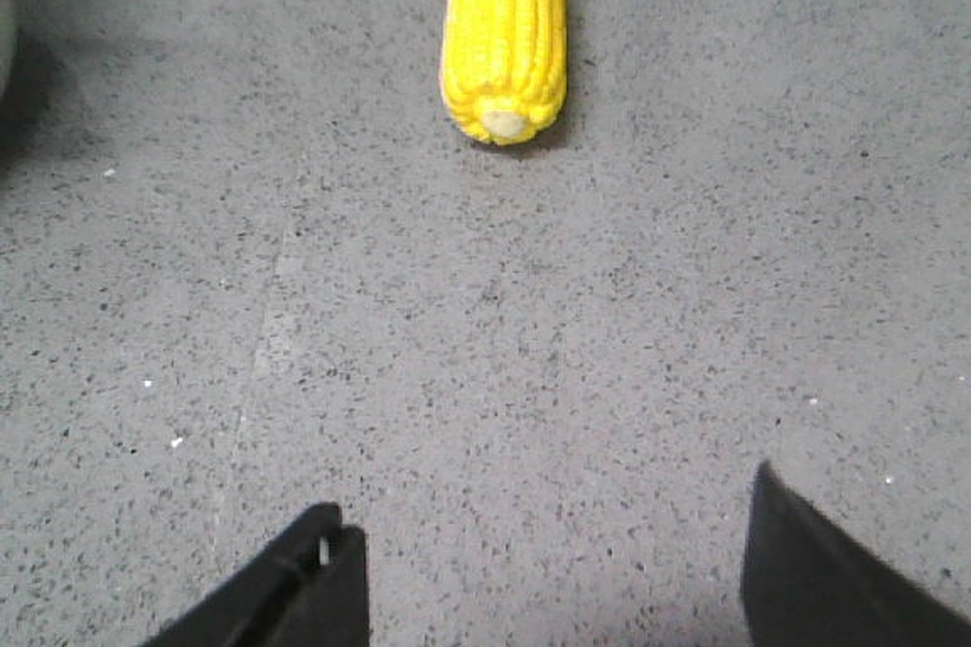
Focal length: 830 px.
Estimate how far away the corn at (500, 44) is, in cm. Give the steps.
True size ≈ 4.9 cm
Edges: (444, 44), (565, 44)
Size in the image = 565 - 444 = 121 px
Depth = focal length * true size / size in the image = 830 * 4.9 / 121 = 33.6 cm
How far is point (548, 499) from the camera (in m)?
0.275
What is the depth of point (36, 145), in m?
0.360
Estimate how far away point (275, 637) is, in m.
0.084
